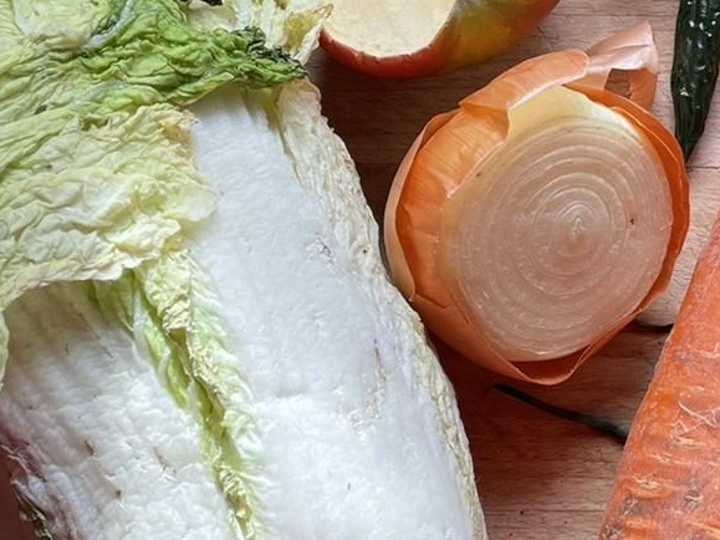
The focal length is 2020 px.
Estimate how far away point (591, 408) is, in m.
0.54
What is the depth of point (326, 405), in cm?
45.9
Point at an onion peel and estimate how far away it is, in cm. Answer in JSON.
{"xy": [485, 151], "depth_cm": 51.0}
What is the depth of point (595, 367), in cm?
54.0
